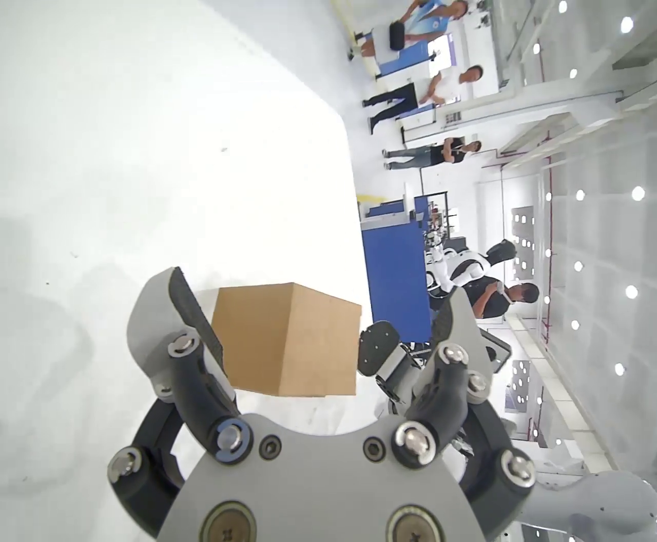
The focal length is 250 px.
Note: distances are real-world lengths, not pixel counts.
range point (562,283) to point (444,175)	370 centimeters
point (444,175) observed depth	608 centimeters
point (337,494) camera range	5 centimeters
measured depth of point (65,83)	12 centimeters
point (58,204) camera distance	12 centimeters
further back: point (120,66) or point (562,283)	point (562,283)
